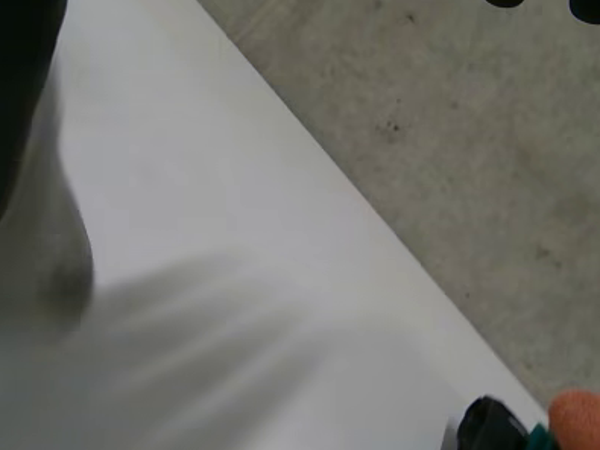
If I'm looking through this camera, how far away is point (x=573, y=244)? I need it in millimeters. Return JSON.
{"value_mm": 592}
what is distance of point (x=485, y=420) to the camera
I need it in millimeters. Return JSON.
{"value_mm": 352}
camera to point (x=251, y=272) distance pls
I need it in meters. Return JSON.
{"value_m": 0.365}
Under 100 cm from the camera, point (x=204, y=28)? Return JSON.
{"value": true}
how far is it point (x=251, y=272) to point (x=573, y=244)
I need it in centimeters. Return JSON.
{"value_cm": 37.9}
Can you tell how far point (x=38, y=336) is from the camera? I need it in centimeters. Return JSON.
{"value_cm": 22.4}
